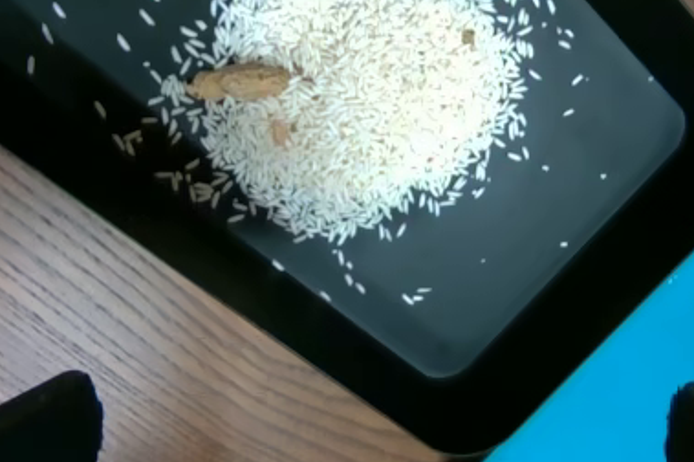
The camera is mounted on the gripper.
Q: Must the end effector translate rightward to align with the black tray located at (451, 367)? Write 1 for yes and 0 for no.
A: 1
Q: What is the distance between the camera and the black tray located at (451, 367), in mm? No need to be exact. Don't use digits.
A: Two hundred seventy-six millimetres
